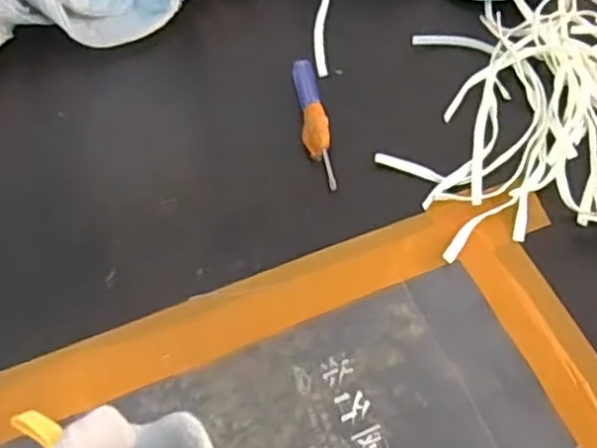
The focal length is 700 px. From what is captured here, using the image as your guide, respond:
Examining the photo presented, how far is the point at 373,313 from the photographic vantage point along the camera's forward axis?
1.367 feet

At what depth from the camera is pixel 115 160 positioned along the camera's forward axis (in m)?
0.581

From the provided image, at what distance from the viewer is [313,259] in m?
0.441

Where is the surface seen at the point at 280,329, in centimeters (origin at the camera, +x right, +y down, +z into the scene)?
(-0.9, 6.1, 41.9)

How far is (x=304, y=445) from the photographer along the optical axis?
1.244 feet

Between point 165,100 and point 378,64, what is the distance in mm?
191

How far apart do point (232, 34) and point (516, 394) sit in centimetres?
40.8

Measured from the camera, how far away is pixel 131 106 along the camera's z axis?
59.3 centimetres

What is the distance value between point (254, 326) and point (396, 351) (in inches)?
3.33

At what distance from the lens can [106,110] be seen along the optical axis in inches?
22.93

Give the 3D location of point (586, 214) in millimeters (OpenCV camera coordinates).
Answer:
(191, -6, 443)

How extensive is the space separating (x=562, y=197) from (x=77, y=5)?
1.327ft

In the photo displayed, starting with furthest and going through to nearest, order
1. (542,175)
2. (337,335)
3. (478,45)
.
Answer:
(478,45), (542,175), (337,335)

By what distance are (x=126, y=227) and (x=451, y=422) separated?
0.241 meters

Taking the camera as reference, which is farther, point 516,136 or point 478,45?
point 478,45

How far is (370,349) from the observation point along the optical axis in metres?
0.403

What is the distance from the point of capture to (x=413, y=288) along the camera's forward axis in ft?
1.394

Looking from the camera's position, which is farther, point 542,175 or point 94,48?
point 94,48

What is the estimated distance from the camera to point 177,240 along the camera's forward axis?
1.553 ft

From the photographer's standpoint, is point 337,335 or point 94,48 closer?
point 337,335

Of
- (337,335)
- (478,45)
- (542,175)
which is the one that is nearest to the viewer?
(337,335)

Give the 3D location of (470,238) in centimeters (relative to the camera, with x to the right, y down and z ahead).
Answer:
(11.1, 1.0, 43.9)

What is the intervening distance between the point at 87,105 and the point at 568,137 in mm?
372
